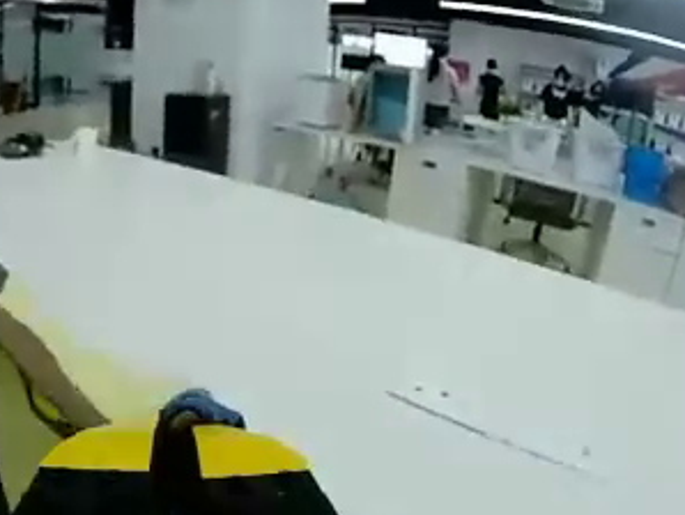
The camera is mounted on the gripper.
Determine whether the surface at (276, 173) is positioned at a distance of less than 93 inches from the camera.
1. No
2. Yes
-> 1.
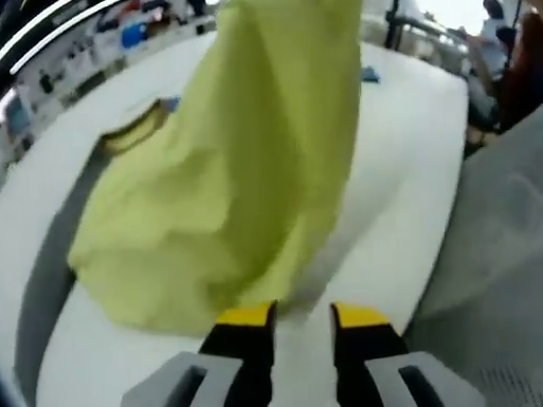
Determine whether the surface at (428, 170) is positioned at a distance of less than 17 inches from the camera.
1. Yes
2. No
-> 1.
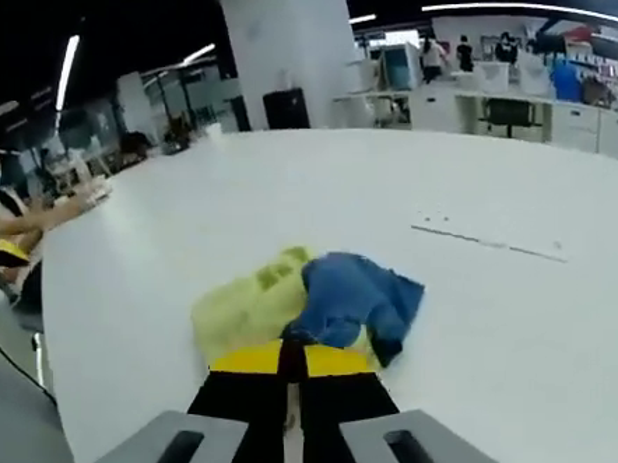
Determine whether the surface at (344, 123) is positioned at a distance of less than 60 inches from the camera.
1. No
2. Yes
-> 1.
